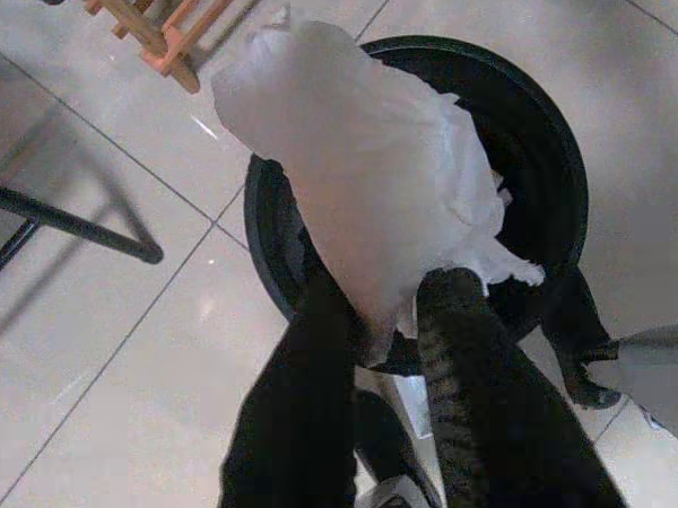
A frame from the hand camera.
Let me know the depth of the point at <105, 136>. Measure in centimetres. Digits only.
61.5

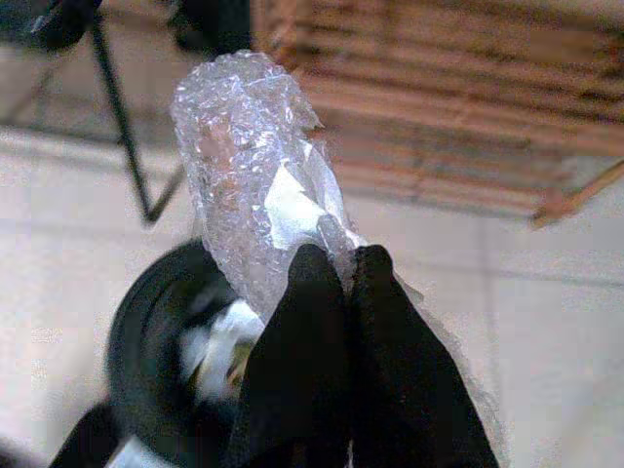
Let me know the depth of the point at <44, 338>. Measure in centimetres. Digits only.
63.8

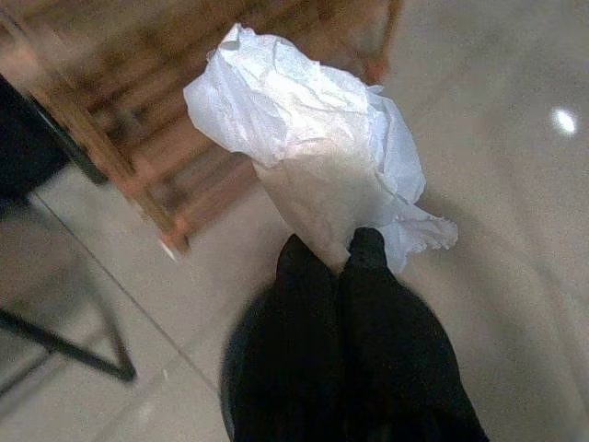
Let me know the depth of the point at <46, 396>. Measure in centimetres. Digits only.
59.6

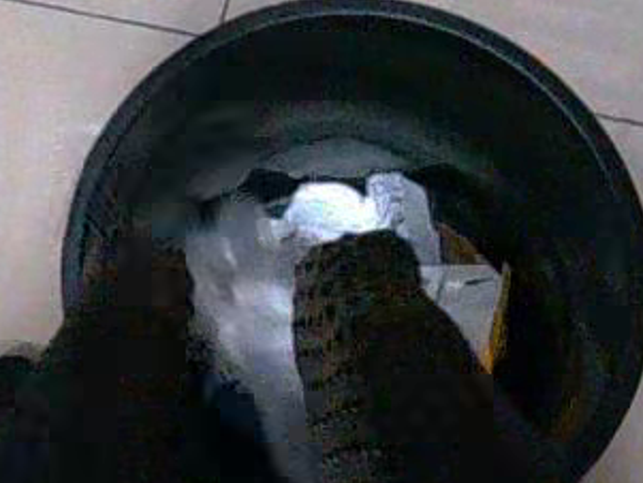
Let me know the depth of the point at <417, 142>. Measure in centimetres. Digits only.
53.5

